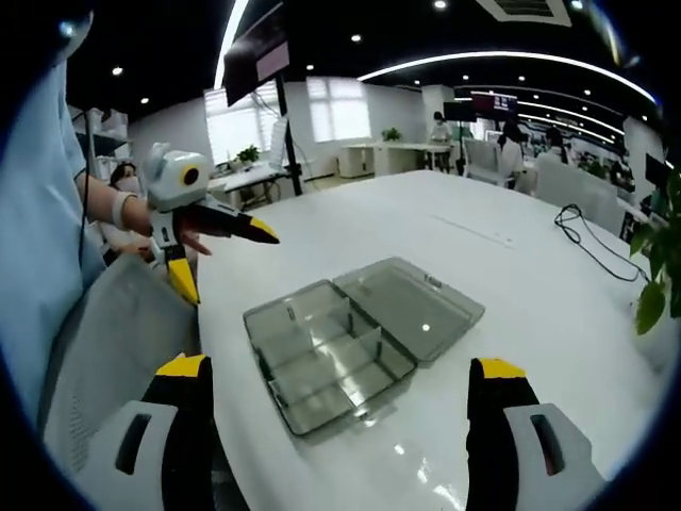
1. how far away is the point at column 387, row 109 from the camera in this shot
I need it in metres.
4.751 m
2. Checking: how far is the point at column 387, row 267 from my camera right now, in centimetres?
32.2 cm
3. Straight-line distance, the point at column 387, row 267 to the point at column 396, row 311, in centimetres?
8.9 cm
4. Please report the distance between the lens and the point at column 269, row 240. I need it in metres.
0.289 m
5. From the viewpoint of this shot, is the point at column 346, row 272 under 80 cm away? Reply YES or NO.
YES
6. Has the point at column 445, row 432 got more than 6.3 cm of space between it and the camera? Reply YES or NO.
YES
